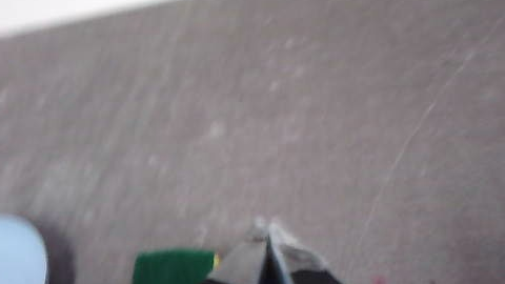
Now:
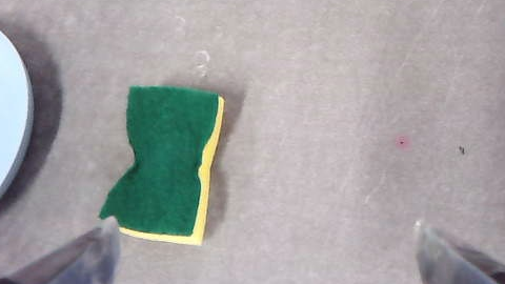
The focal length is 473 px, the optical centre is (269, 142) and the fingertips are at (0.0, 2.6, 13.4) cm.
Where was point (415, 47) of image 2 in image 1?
[376, 205]
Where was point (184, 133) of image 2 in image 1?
out of view
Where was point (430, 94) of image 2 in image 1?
[397, 239]
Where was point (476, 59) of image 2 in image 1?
[428, 208]
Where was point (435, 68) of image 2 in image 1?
[396, 218]
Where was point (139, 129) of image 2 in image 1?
out of view
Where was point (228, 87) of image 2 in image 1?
[223, 252]
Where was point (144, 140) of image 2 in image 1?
out of view
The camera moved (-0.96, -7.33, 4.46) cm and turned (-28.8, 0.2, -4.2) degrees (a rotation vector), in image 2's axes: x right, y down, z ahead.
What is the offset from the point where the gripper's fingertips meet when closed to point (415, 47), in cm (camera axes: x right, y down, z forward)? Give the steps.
Same point in image 1: (376, 205)
Lens distortion: small
Without the rotation = (376, 205) rotated by (28.8, -0.2, 4.2) degrees = (385, -33)
Parallax in y = -33 - 47 = -80 px
Pixels from centre = -33 - 142 = -175 px
Depth = (focal length × move down - pixels from centre × move ahead) / parallax = (473 × (-7.33) - (-175) × 4.46) / (-80) = (-3467.09 - (-780.5)) / (-80) = -2686.59 / (-80) = 33.6 cm
Right of the camera = (x - centre x) × depth / focal length = (415 - 269) × 33.6 / 473 = 10.4 cm
Down from the camera = (y - centre y) × depth / focal length = (47 - 142) × 33.6 / 473 = -6.7 cm
From the fingertips = (right, down, depth) - fingertips = (10.4, -6.7, 33.6) - (0.0, 2.6, 13.4) = (10.4, -9.3, 20.2) cm
Between the fingers? no
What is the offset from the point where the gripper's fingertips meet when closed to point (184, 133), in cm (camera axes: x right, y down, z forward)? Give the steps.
Same point in image 1: out of view, so can't triangulate
Depth by eye ≈ 31.9 cm
Right of the camera = (x - centre x) × depth / focal length = (184 - 269) × 31.9 / 473 = -5.7 cm
Down from the camera = (y - centre y) × depth / focal length = (133 - 142) × 31.9 / 473 = -0.6 cm
From the fingertips = (right, down, depth) - fingertips = (-5.7, -0.6, 31.9) - (0.0, 2.6, 13.4) = (-5.7, -3.2, 18.5) cm
Between the fingers? no
